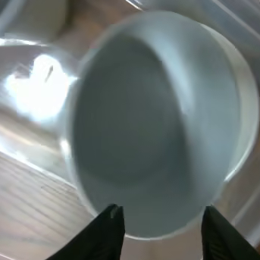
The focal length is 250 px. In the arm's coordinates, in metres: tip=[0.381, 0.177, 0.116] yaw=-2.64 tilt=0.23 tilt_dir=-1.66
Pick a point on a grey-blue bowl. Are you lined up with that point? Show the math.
Grey-blue bowl: pixel (155, 129)
Where the gripper would land: (143, 147)
Offset right in the image ≈ 0.010 m
Offset up in the image ≈ 0.015 m
Image right, in the arm's axes = (cos(yaw), sin(yaw)) = (cos(-2.64), sin(-2.64)) = (-0.877, -0.481)
Image up, in the arm's axes = (-sin(yaw), cos(yaw)) = (0.481, -0.877)
Move = offset right × image right + offset up × image up = 0.010 × (-0.877, -0.481) + 0.015 × (0.481, -0.877) = (-0.002, -0.018) m
New position = tip + move = (0.381, 0.177) + (-0.002, -0.018) = (0.379, 0.159) m
Distance to move = √((-0.002)² + (-0.018)²) = 0.018 m
Lined up (within 0.02 m)? 0.018 < 0.02, so yes
